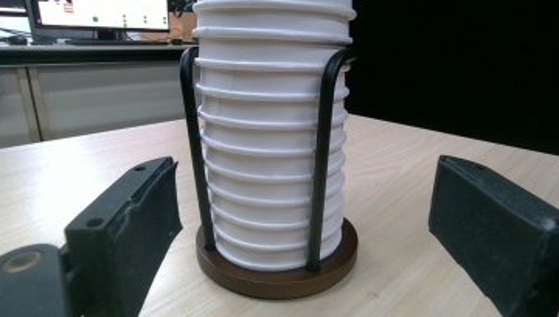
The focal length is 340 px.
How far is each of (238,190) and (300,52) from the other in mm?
77

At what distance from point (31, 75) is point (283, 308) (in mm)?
1413

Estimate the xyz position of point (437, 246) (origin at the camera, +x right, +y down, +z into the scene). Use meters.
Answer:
(0.110, 0.061, 0.237)

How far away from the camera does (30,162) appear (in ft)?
1.212

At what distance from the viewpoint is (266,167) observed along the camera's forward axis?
0.559 feet

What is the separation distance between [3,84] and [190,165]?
1184 mm

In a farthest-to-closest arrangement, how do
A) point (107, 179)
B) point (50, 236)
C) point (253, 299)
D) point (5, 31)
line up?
1. point (5, 31)
2. point (107, 179)
3. point (50, 236)
4. point (253, 299)

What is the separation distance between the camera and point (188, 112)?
183mm

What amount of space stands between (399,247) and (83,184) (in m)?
0.289

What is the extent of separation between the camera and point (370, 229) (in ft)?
0.848

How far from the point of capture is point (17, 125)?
1203 mm

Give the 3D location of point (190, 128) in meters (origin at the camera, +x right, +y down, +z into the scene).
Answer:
(-0.050, -0.017, 0.186)

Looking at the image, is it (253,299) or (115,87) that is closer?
(253,299)

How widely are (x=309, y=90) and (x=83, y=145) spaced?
386mm

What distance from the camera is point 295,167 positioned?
171mm

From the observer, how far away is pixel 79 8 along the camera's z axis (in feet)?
4.883

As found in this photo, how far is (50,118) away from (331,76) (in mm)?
1450

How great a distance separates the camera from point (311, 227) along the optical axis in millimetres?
181

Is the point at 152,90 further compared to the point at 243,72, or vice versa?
the point at 152,90

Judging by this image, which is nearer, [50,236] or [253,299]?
[253,299]

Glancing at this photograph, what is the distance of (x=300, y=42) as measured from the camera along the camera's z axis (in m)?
0.154

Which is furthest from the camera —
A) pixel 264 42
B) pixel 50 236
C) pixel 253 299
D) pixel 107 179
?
pixel 107 179

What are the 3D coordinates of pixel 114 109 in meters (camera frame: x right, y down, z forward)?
(-0.715, -0.212, 1.431)
